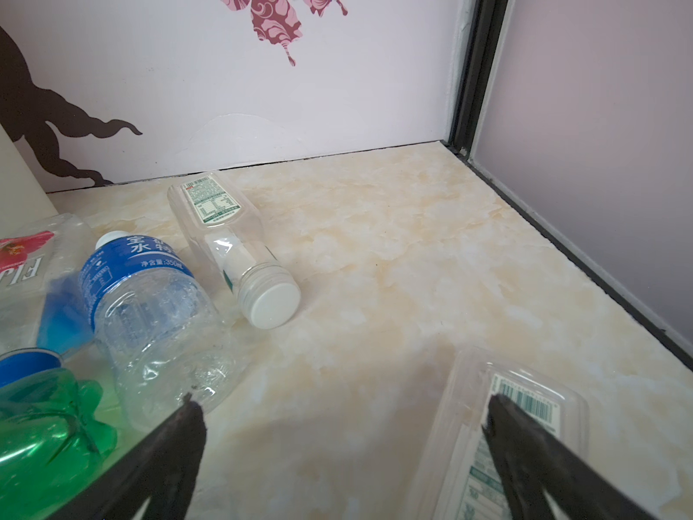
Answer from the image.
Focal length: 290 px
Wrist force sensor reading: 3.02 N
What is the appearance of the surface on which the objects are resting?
The objects are resting on a cream-coloured surface with a marble-like pattern.
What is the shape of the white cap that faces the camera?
The white cap is round.
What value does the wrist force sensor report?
The wrist force sensor reports 3.02 N.
How far should I advance the hand so its fingertips are level with the green bottle at (22, 432)? Use cm. Just the number.
1.9
How far laterally do the gripper fingers have to travel to be aligned with the green bottle at (22, 432)? Use cm. Just the number. Use signs: + is right.
-13.9
From the wrist camera's point of view, how high or low is the green bottle at (22, 432) relative to the gripper's aim? Use cm. Just the number. Positive means down.
3.8
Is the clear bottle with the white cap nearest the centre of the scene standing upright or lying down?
Lying down
